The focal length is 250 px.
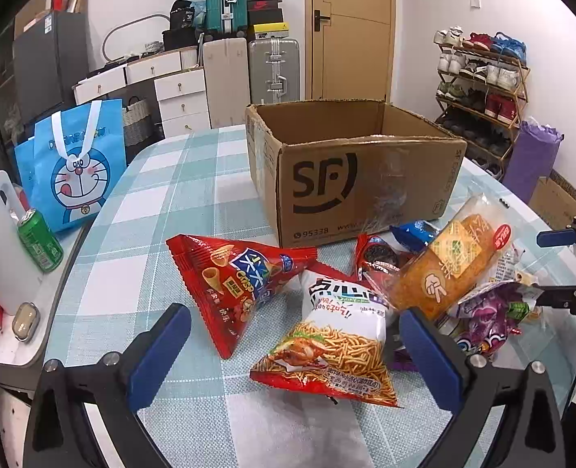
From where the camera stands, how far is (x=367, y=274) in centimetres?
15.6

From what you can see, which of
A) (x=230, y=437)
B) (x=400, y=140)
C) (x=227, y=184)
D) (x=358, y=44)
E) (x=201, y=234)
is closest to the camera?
(x=230, y=437)

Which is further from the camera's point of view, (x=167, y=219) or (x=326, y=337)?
(x=167, y=219)

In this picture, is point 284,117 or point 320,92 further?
point 320,92

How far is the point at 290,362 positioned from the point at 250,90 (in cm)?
179.6

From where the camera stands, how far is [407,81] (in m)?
1.963

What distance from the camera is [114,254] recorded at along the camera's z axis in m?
0.236

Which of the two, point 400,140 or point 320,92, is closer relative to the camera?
point 400,140

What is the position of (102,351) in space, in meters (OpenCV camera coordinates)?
(-0.156, 0.097, 0.149)

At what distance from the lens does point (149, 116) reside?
153.2cm

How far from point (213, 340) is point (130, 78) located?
1830mm

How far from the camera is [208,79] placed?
1.395 metres

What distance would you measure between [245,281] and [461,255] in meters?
0.138

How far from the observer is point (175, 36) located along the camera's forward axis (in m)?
1.155

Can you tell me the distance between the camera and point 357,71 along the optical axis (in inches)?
79.71

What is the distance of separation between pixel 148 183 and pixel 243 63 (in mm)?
1484

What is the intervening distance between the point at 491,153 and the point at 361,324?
1.675 metres

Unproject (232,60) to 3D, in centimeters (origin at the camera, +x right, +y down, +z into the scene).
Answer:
(-37.9, -115.6, 134.8)

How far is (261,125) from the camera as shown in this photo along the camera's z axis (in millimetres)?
210

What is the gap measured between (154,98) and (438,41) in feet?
7.113

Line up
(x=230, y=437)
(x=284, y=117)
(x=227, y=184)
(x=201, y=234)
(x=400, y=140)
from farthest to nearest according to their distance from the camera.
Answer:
(x=227, y=184) → (x=284, y=117) → (x=201, y=234) → (x=400, y=140) → (x=230, y=437)

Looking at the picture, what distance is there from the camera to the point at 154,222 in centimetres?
27.8

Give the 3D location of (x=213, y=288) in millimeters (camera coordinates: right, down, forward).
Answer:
(-46, 34, 147)
